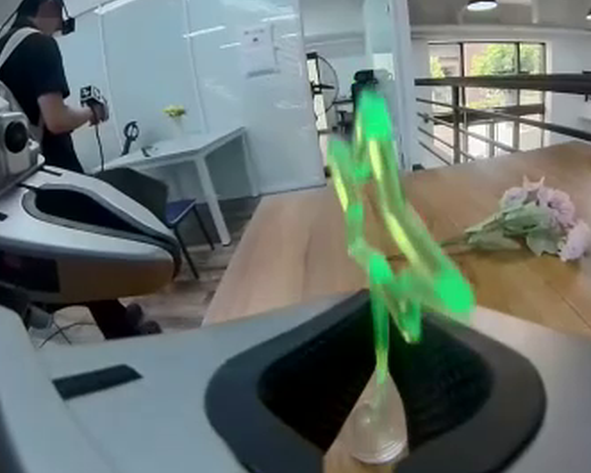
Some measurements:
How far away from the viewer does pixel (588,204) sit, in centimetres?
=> 30.4
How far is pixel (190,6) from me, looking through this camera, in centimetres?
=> 207.7
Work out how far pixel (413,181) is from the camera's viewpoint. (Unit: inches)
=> 22.9
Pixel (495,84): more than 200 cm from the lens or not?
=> no
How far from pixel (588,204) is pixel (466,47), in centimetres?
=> 650.3
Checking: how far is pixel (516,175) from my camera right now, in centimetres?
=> 46.7
